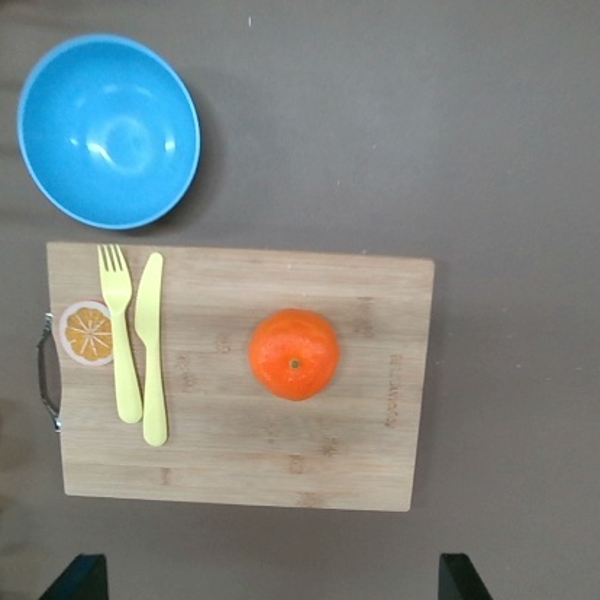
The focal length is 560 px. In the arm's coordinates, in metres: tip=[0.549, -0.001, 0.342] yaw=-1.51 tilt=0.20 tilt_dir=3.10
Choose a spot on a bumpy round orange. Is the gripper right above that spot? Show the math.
Bumpy round orange: pixel (294, 351)
Going straight down, the gripper lands at: (303, 330)
Error right in the picture ≈ -0.007 m
Error up in the picture ≈ -0.015 m
Picture right, in the arm's axes = (cos(yaw), sin(yaw)) = (cos(-1.51), sin(-1.51)) = (0.061, -0.998)
Picture up, in the arm's axes = (-sin(yaw), cos(yaw)) = (0.998, 0.061)
Move = error right · picture right + error up · picture up = -0.007 · (0.061, -0.998) + (-0.015) · (0.998, 0.061) = (-0.015, 0.006) m
Target = tip + move = (0.549, -0.001) + (-0.015, 0.006) = (0.534, 0.005) m
Length of the move = √((-0.015)² + 0.006²) = 0.016 m
Lined up (within 0.02 m)? 0.016 < 0.02, so yes
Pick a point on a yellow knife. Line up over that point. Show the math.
Yellow knife: pixel (150, 289)
Going straight down, the gripper lands at: (303, 330)
Error right in the picture ≈ -0.134 m
Error up in the picture ≈ 0.027 m
Picture right, in the arm's axes = (cos(yaw), sin(yaw)) = (cos(-1.51), sin(-1.51)) = (0.061, -0.998)
Picture up, in the arm's axes = (-sin(yaw), cos(yaw)) = (0.998, 0.061)
Move = error right · picture right + error up · picture up = -0.134 · (0.061, -0.998) + 0.027 · (0.998, 0.061) = (0.019, 0.135) m
Target = tip + move = (0.549, -0.001) + (0.019, 0.135) = (0.568, 0.134) m
Length of the move = √(0.019² + 0.135²) = 0.136 m
Lined up already (within 0.02 m)? 0.136 ≥ 0.02, so no
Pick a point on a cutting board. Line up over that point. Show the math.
Cutting board: pixel (336, 450)
Going straight down, the gripper lands at: (303, 330)
Error right in the picture ≈ 0.026 m
Error up in the picture ≈ -0.127 m
Picture right, in the arm's axes = (cos(yaw), sin(yaw)) = (cos(-1.51), sin(-1.51)) = (0.061, -0.998)
Picture up, in the arm's axes = (-sin(yaw), cos(yaw)) = (0.998, 0.061)
Move = error right · picture right + error up · picture up = 0.026 · (0.061, -0.998) + (-0.127) · (0.998, 0.061) = (-0.125, -0.034) m
Target = tip + move = (0.549, -0.001) + (-0.125, -0.034) = (0.424, -0.035) m
Length of the move = √((-0.125)² + (-0.034)²) = 0.130 m
Lined up already (within 0.02 m)? 0.130 ≥ 0.02, so no
